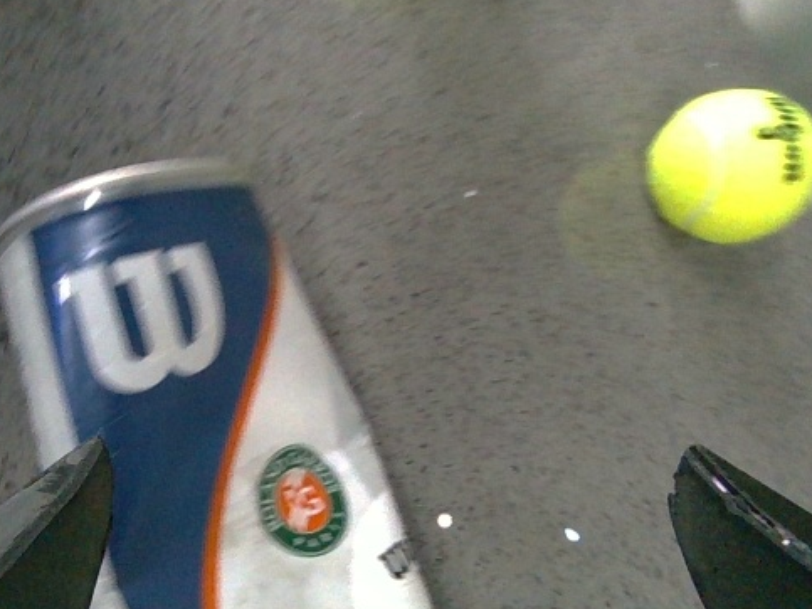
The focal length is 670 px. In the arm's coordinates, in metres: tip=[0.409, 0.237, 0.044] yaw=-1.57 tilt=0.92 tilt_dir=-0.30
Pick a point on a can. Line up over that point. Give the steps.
Can: at (263, 581)
Where the gripper would land: (247, 494)
Offset right in the picture ≈ 0.006 m
Offset up in the picture ≈ -0.021 m
Picture right, in the arm's axes = (cos(yaw), sin(yaw)) = (cos(-1.57), sin(-1.57)) = (0.001, -1.000)
Picture up, in the arm's axes = (-sin(yaw), cos(yaw)) = (1.000, 0.001)
Move = offset right · picture right + offset up · picture up = 0.006 · (0.001, -1.000) + (-0.021) · (1.000, 0.001) = (-0.021, -0.006) m
Target = tip + move = (0.409, 0.237) + (-0.021, -0.006) = (0.388, 0.231) m
Length of the move = √((-0.021)² + (-0.006)²) = 0.022 m
Lined up before the move (within 0.02 m)? 0.022 ≥ 0.02, so no
